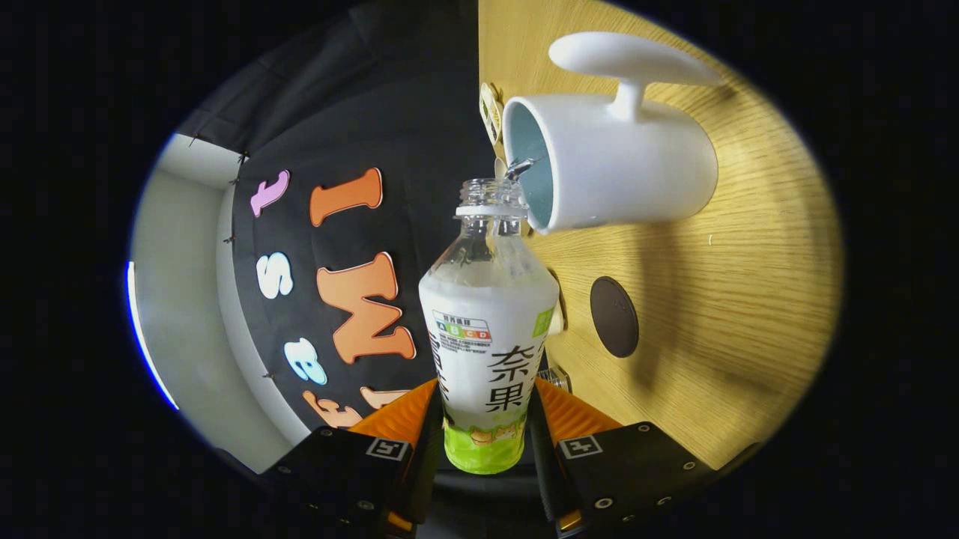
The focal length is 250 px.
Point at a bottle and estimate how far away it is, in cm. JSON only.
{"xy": [488, 285], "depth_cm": 8.1}
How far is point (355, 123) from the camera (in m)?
0.549
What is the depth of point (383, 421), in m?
0.088
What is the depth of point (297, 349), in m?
0.627
